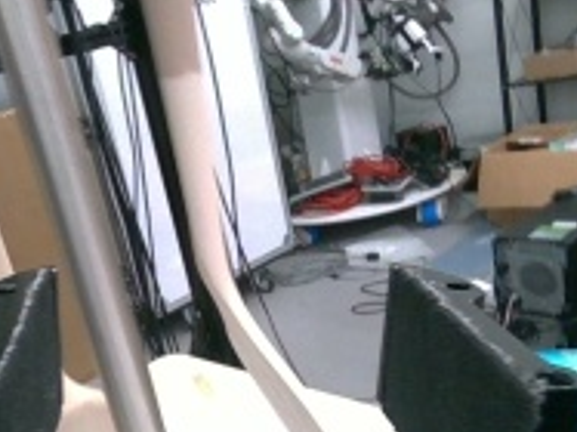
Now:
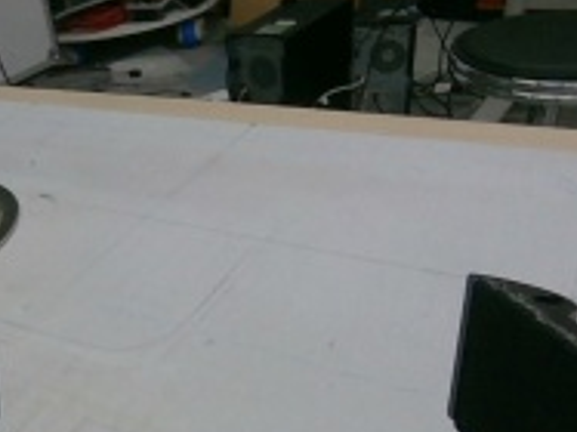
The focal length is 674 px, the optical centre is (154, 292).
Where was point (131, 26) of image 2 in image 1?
[367, 208]
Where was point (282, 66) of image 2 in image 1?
[564, 274]
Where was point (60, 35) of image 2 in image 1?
[294, 218]
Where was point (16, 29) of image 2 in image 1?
[253, 217]
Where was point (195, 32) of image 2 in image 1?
[437, 211]
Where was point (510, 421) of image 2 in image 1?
on the gripper
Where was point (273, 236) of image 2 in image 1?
out of view
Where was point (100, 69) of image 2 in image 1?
[334, 251]
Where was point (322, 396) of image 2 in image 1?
out of view
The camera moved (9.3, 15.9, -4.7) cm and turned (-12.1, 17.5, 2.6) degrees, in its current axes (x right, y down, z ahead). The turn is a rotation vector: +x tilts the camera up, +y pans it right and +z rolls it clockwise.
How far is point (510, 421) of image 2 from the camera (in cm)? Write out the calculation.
Same point in image 1: it moves with the camera, so can't triangulate
Estimated depth ≈ 9.0 cm
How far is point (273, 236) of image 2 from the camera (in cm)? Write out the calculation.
Same point in image 1: out of view, so can't triangulate
Estimated depth ≈ 32.5 cm
